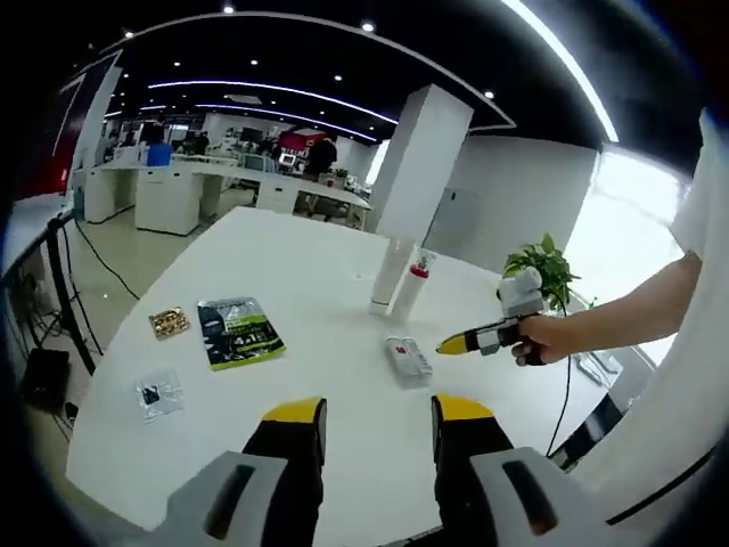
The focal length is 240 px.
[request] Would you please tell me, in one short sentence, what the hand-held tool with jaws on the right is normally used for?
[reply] It is normally used for gripping and picking up objects.
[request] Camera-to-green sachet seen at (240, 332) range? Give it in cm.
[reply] Roughly 32.5 centimeters
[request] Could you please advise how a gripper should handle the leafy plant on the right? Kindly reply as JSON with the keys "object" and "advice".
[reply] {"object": "leafy plant", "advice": "Avoid squeezing or pulling the leaves; if it must be moved, hold it gently by its base and keep it upright."}
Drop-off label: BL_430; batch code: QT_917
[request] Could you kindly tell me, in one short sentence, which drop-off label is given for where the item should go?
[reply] The drop-off label given is BL_430.
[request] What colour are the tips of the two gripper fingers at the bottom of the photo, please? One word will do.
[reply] Yellow
